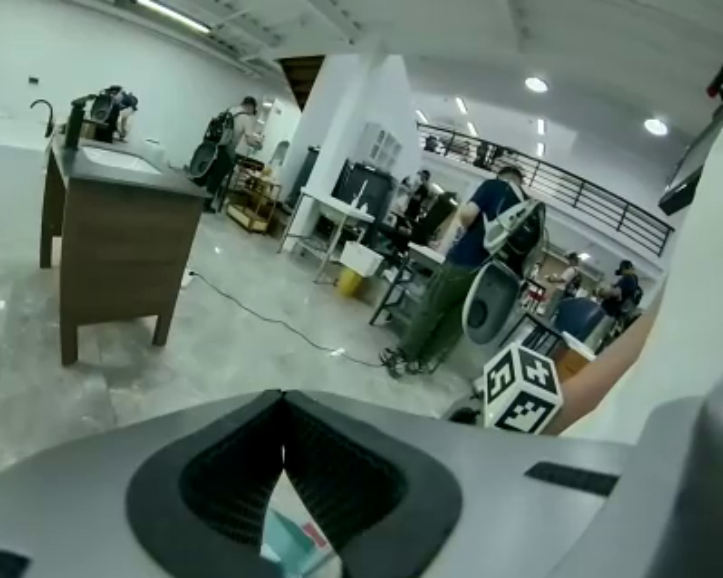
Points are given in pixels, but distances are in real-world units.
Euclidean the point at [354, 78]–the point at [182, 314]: 304 cm
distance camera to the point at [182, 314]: 125 cm
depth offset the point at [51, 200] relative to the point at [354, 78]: -194 cm
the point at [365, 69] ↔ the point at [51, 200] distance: 319 cm
